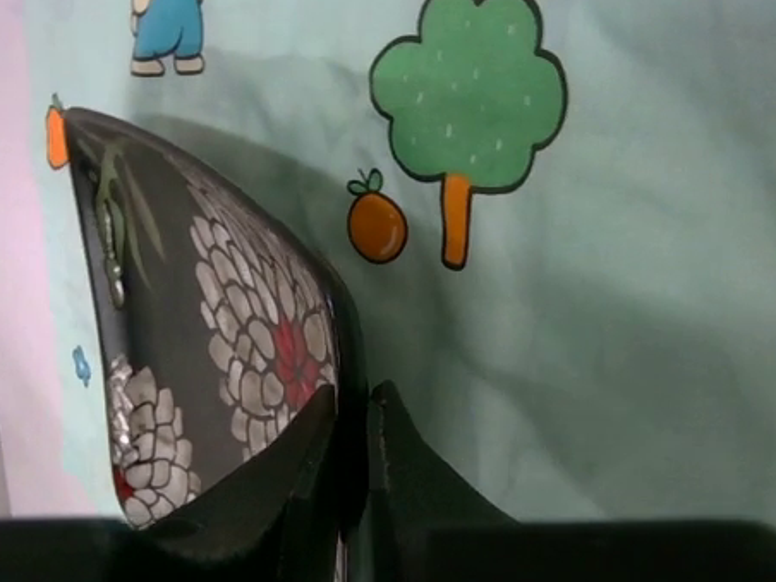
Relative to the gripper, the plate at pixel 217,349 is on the left.
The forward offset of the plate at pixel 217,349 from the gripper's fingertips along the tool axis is 0.05 m.
